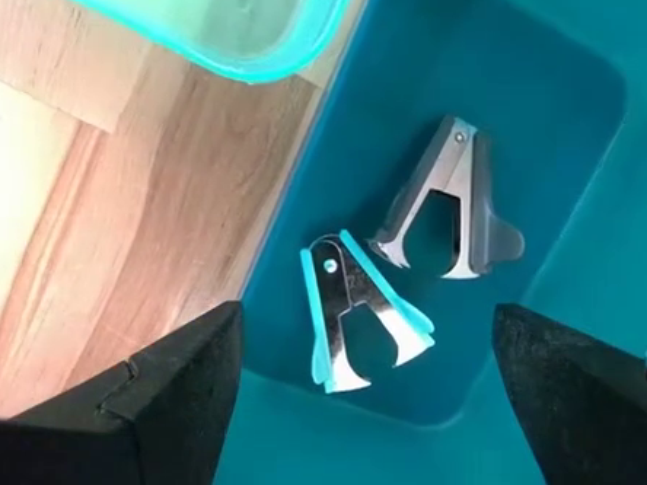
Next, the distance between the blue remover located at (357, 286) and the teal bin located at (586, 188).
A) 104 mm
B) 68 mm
A)
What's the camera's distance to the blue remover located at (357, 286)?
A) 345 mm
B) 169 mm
B)
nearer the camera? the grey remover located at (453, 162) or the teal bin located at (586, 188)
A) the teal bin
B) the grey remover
B)
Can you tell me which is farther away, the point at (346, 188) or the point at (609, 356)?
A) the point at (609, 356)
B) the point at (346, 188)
B)
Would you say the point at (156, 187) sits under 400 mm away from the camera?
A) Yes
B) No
A)
